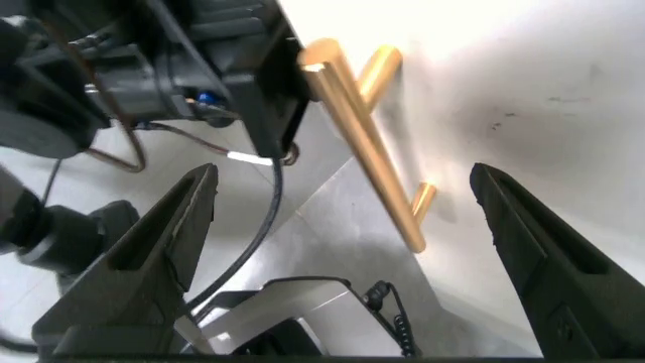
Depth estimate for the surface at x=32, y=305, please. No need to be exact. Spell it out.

Sixty-four centimetres.

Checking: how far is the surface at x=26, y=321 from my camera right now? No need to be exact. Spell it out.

Sixty-five centimetres.

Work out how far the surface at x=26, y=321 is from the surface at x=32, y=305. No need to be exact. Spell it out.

Four centimetres.

